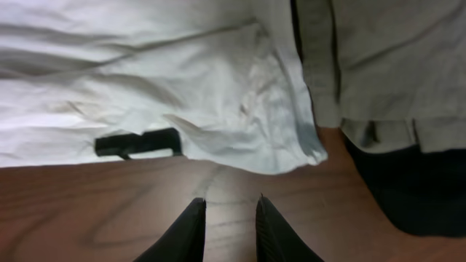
State whether the fingertips appear to the right or left of the grey garment at <384, 46> in the image.
left

Going by the photo, to move the grey garment at <384, 46> to where the white cloth at <120, 66> is, would you go right or left?
left

